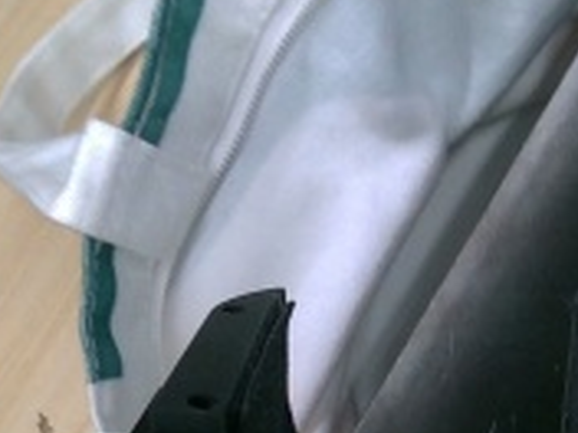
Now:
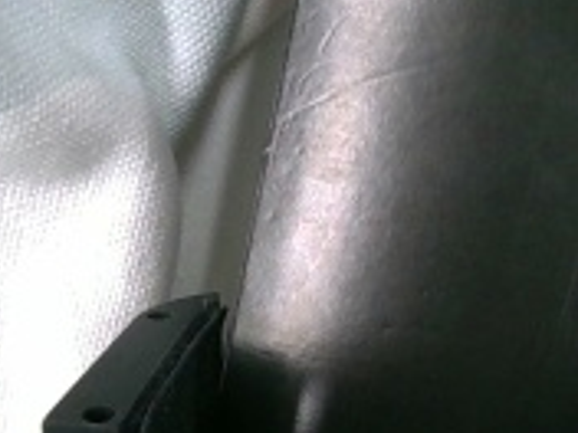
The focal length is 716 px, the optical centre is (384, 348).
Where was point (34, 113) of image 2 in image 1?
[399, 105]
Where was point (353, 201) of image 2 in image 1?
[535, 177]
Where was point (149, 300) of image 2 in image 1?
[408, 214]
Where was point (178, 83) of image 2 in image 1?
[462, 117]
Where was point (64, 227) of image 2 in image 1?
[385, 163]
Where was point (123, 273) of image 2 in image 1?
[402, 196]
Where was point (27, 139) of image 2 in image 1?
[390, 116]
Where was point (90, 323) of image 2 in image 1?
[378, 213]
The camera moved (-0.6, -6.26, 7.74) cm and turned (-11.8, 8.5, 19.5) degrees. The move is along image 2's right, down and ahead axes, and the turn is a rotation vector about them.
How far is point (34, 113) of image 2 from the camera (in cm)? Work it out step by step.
In image 1: (399, 105)
Lens distortion: small
Corrected for the turn = (399, 105) rotated by (11.8, -8.5, -19.5) degrees = (171, -48)
Disparity in y = -48 - 113 = -161 px
Pixels from centre = -48 - 348 = -396 px
Depth = (focal length * move down - pixels from centre * move ahead) / disparity = (716 * (-6.26) - (-396) * 7.74) / (-161) = (-4482.16 - (-3065.04)) / (-161) = -1417.12 / (-161) = 8.8 cm
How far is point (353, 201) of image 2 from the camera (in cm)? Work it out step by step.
In image 1: (535, 177)
Lens distortion: small
Corrected for the turn = (535, 177) rotated by (11.8, -8.5, -19.5) degrees = (340, -9)
Disparity in y = -9 - 201 = -210 px
Pixels from centre = -9 - 348 = -357 px
Depth = (focal length * move down - pixels from centre * move ahead) / disparity = (716 * (-6.26) - (-357) * 7.74) / (-210) = (-4482.16 - (-2763.18)) / (-210) = -1718.98 / (-210) = 8.2 cm
